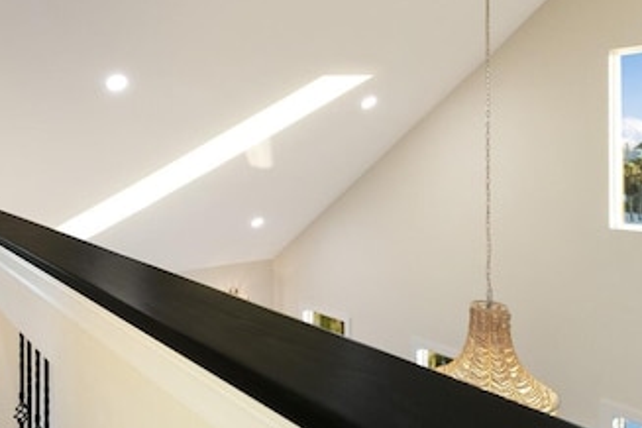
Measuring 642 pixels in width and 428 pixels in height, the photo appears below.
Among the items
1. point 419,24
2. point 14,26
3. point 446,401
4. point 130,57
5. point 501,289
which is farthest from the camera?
point 501,289

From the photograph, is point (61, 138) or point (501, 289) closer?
point (61, 138)

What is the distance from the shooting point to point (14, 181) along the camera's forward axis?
3.73m

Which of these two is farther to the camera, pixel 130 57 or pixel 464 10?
pixel 464 10

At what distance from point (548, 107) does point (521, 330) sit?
185cm

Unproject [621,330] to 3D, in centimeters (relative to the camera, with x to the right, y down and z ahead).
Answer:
(209, 80, 467)

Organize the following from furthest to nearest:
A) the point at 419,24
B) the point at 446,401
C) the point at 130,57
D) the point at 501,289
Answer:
the point at 501,289 > the point at 419,24 > the point at 130,57 > the point at 446,401

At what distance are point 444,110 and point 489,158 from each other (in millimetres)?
643

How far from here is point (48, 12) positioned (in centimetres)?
287

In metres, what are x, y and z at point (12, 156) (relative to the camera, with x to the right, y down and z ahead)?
(-2.07, -0.38, 3.54)

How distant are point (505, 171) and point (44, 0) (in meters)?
3.90

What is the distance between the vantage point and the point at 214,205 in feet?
18.3

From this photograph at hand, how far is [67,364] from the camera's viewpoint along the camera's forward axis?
137 centimetres

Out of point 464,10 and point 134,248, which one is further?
point 134,248

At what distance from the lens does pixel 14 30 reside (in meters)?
2.89

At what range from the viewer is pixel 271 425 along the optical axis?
2.46 feet

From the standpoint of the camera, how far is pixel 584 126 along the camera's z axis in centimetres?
464

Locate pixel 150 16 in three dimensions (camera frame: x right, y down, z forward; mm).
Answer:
(-1011, -1175, 3186)

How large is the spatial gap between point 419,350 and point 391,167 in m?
1.80

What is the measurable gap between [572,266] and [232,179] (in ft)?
9.26

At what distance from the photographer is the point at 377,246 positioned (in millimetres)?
6262

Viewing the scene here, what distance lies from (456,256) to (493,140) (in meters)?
1.10

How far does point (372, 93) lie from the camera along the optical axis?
5002mm
